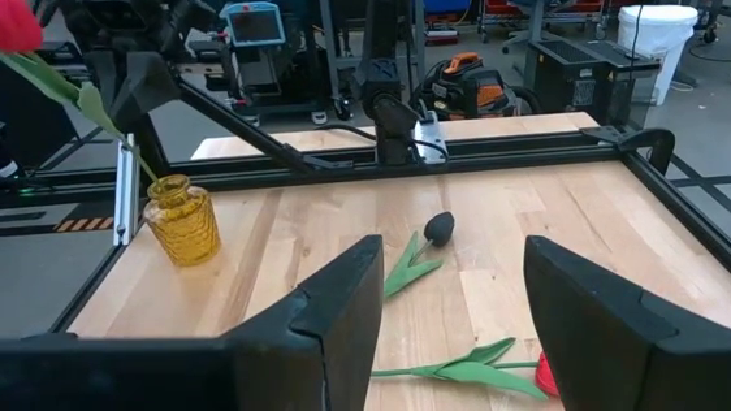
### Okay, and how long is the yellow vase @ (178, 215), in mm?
It's 110 mm long.

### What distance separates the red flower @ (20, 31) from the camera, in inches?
Roughly 11.8 in.

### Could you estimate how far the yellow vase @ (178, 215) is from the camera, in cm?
Around 48.0 cm.

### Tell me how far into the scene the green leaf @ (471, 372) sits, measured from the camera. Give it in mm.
The green leaf @ (471, 372) sits about 367 mm away.

